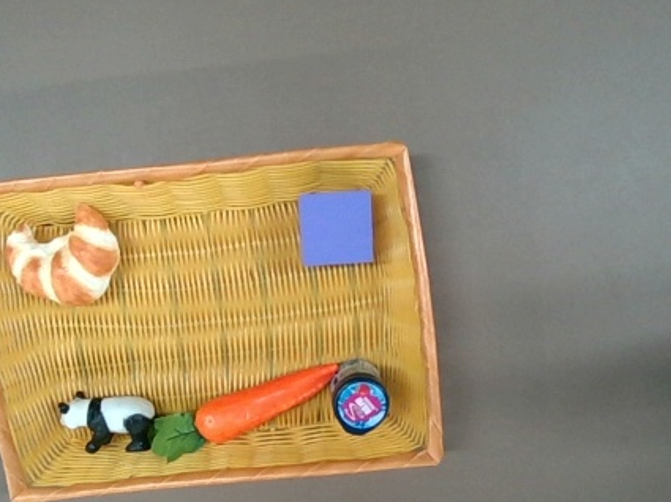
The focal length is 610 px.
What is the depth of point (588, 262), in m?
0.587
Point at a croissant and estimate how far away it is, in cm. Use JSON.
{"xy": [68, 270], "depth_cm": 53.3}
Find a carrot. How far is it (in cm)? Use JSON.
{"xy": [226, 417], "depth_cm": 56.1}
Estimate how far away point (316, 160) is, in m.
0.515
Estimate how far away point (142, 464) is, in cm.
56.2
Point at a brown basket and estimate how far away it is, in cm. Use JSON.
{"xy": [212, 310], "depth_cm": 58.5}
